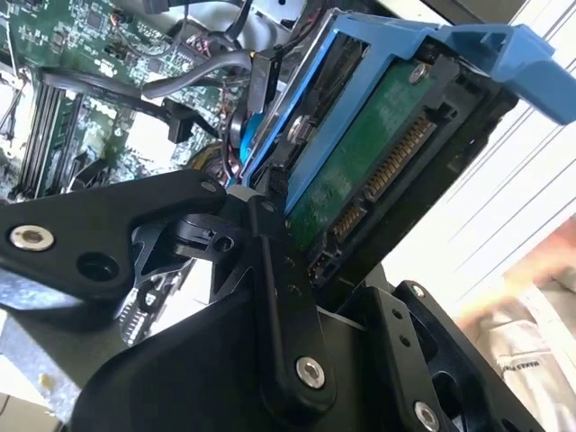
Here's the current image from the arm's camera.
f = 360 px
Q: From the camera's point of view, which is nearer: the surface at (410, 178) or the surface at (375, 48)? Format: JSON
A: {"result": "surface at (410, 178)"}
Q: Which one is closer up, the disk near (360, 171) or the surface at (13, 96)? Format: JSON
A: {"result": "disk near (360, 171)"}
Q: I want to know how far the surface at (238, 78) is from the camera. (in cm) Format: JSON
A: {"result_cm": 32.9}
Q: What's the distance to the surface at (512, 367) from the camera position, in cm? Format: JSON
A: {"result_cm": 54.3}
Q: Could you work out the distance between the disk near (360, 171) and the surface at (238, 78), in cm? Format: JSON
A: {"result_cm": 26.3}
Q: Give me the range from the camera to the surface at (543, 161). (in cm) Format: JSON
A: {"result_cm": 38.1}
